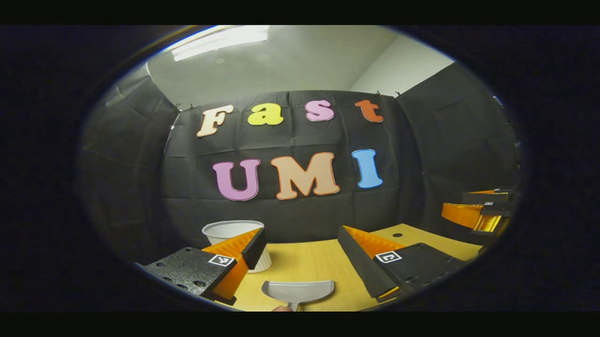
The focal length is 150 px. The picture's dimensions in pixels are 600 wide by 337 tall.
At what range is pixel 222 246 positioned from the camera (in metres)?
0.097

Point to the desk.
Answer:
(304,262)

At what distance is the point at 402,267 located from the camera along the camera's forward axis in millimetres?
54

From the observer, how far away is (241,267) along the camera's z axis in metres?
0.084

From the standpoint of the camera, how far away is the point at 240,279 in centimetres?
7.7

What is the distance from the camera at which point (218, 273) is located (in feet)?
0.178

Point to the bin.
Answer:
(229,230)

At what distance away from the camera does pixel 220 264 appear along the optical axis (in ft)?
0.212

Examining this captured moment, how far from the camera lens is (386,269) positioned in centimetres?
5.8
